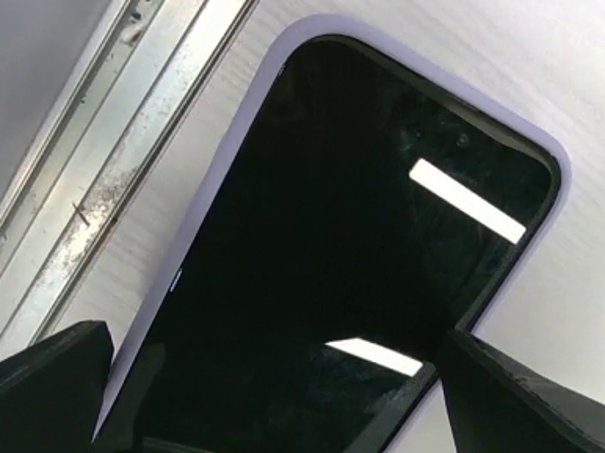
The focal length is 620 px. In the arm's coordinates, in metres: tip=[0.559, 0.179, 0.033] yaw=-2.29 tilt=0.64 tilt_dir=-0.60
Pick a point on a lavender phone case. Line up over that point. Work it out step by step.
Lavender phone case: at (209, 188)
Spot straight below the gripper: (275, 339)
Gap right in the image ≈ -0.012 m
Gap up in the image ≈ 0.038 m
Image right, in the arm's axes = (cos(yaw), sin(yaw)) = (cos(-2.29), sin(-2.29)) = (-0.659, -0.752)
Image up, in the arm's axes = (-sin(yaw), cos(yaw)) = (0.752, -0.659)
Move = gap right · image right + gap up · image up = -0.012 · (-0.659, -0.752) + 0.038 · (0.752, -0.659) = (0.036, -0.016) m
Goal = tip + move = (0.559, 0.179) + (0.036, -0.016) = (0.595, 0.163) m
Distance to move = √(0.036² + (-0.016)²) = 0.039 m
Lined up to begin with (within 0.02 m)? 0.039 ≥ 0.02, so no
